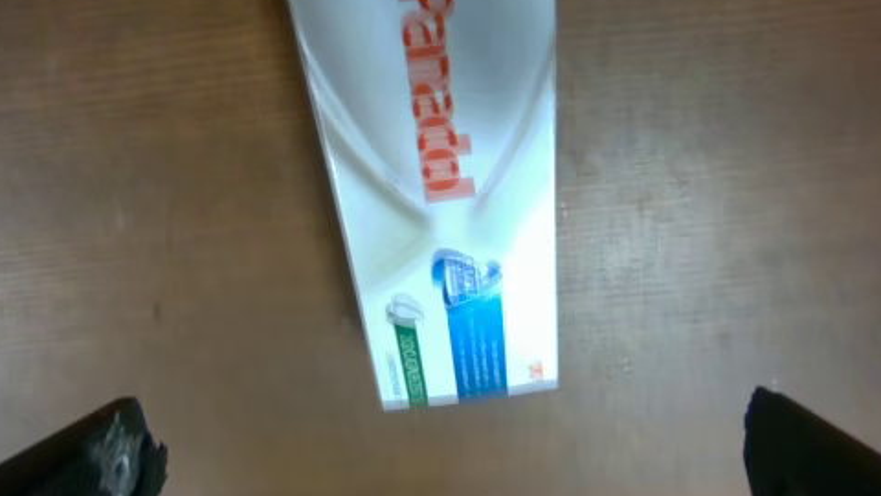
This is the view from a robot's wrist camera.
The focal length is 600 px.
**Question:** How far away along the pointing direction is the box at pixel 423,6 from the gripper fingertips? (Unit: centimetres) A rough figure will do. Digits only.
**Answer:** 5

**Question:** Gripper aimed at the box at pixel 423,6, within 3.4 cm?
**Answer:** No.

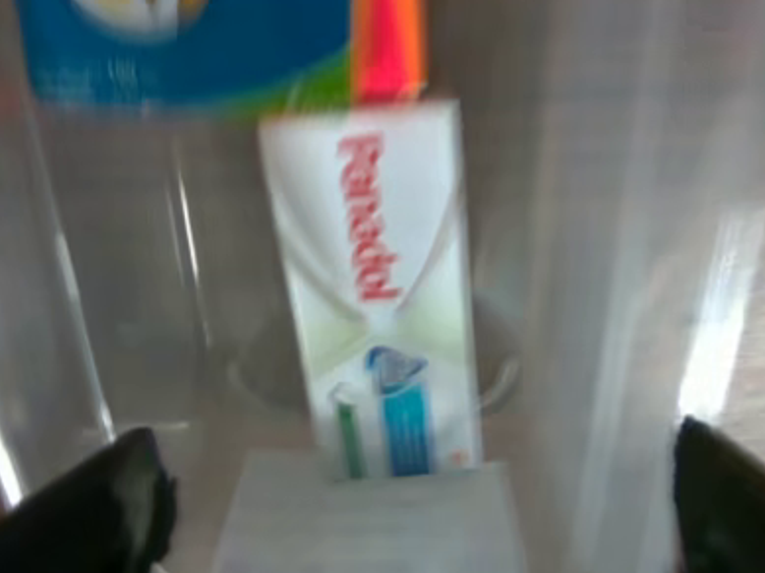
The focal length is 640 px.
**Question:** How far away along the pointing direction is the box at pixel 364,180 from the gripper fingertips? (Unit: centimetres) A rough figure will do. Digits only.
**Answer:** 9

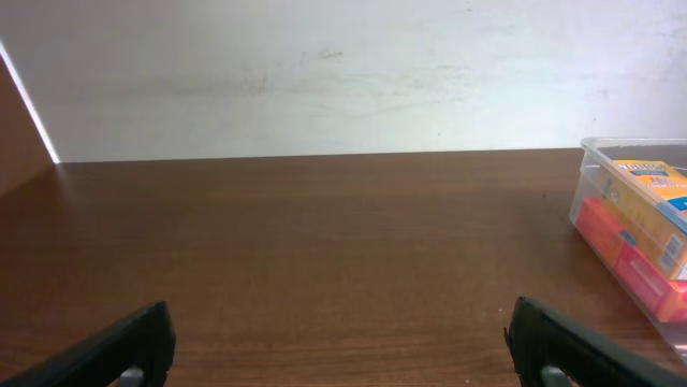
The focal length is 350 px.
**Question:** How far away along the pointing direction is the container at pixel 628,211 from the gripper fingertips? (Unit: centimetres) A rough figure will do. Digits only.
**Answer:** 21

